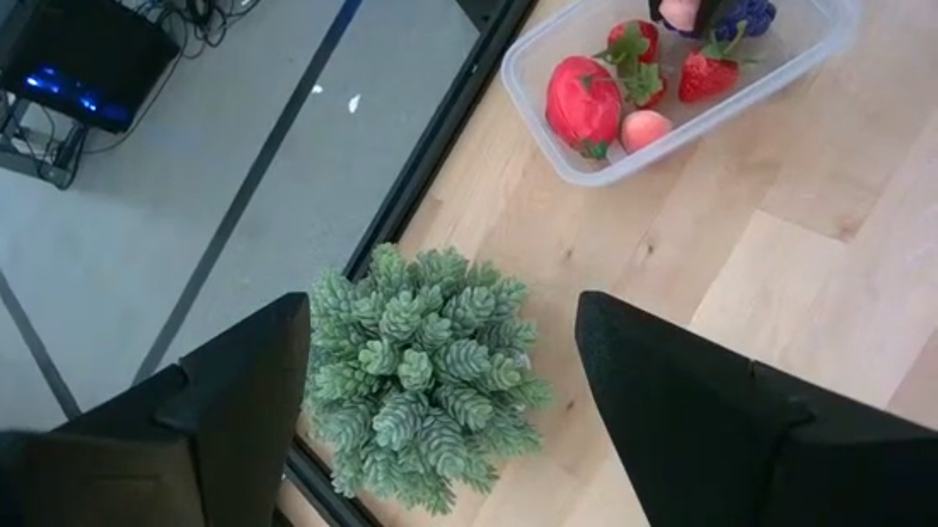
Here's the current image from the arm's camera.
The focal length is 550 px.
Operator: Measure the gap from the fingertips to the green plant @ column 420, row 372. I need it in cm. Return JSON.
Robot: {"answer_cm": 16.4}
